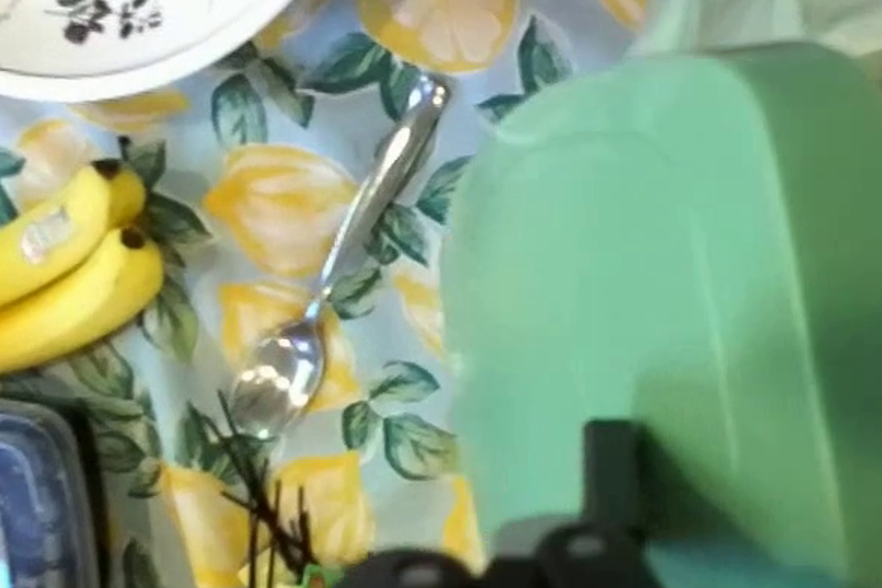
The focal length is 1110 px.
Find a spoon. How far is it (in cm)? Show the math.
Location: (281, 377)
Edge pixels: (248, 433), (446, 87)
Span in the image = √((446 - 248)² + (433 - 87)²) = 399 px
Physical span ≈ 20.2 cm
Distance = focal length × physical span / span in the image = 1110 × 20.2 / 399 = 56.2 cm
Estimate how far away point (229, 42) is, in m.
0.463
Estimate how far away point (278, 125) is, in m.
0.533
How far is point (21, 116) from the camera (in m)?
0.562
